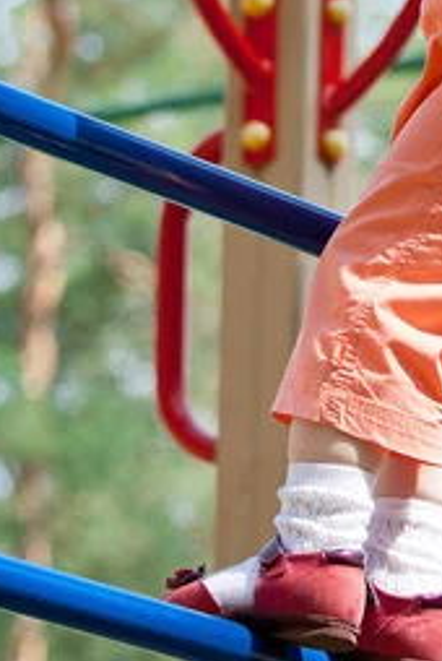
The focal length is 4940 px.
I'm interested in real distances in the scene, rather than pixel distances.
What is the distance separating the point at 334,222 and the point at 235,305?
1.93 meters

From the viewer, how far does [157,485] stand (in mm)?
23932

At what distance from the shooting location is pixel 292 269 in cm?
497

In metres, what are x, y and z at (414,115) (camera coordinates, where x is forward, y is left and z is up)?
(3.03, -0.12, 0.13)

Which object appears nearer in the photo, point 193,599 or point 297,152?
point 193,599

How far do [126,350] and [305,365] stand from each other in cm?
2168

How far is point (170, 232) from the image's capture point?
517 cm

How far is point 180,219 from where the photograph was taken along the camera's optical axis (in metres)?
5.19

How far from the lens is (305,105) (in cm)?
505

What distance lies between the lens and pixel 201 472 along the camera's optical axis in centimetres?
2492

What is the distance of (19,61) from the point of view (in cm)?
2472

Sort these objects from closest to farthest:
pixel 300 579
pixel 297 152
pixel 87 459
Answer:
pixel 300 579
pixel 297 152
pixel 87 459

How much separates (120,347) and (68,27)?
5.29ft

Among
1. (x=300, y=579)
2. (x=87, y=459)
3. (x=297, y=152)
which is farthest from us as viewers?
(x=87, y=459)

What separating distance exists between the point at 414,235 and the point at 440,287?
0.04 meters

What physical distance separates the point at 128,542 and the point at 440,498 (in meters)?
20.9

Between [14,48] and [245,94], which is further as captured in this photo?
[14,48]

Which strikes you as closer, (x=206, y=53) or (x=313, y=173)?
(x=313, y=173)

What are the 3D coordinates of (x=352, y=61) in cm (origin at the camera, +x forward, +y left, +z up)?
(516, -14, 28)

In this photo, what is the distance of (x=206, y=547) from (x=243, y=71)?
19.1 meters

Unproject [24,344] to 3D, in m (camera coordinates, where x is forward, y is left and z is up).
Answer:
(23.80, 0.94, -0.07)

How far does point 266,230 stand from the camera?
3090 mm

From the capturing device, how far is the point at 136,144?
2.94 m
